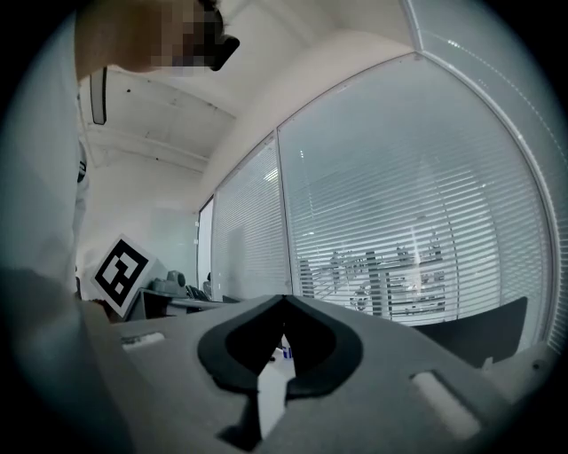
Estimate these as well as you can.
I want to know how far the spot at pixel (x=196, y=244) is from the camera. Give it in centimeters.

207.9 centimeters

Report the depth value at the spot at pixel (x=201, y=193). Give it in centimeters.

219.8 centimeters

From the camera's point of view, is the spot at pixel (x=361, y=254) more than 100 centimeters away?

nope

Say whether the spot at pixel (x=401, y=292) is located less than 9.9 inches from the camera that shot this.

nope

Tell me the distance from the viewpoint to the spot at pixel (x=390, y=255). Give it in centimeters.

40.5 centimeters

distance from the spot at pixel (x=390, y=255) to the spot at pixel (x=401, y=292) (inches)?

5.4 inches

